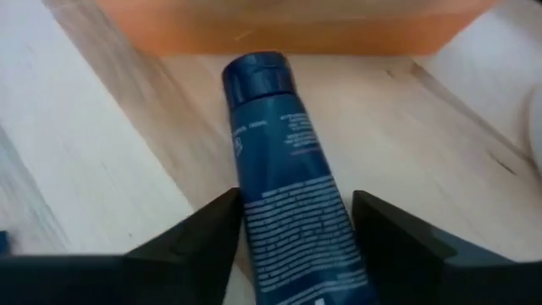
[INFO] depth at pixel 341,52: 14.0 cm
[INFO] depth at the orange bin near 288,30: 12.5 cm
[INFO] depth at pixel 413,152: 12.5 cm
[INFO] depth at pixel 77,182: 11.3 cm
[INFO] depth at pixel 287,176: 9.1 cm
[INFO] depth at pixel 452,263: 5.6 cm
